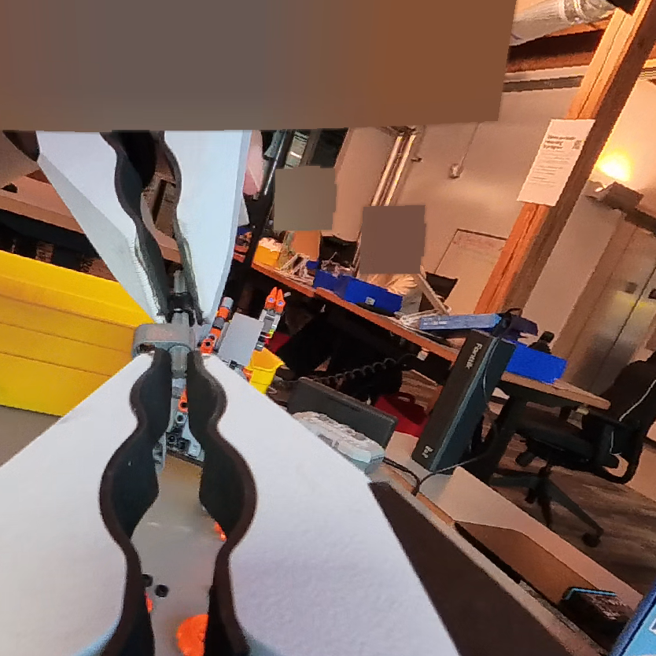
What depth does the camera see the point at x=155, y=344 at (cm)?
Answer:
15.1 centimetres
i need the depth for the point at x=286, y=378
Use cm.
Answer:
389.2 centimetres
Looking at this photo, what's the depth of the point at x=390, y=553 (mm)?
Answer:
83 millimetres
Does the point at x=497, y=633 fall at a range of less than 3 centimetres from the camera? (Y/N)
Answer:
N
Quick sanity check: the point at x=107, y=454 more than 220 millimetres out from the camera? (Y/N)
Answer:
N
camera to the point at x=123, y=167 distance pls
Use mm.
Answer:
175 millimetres
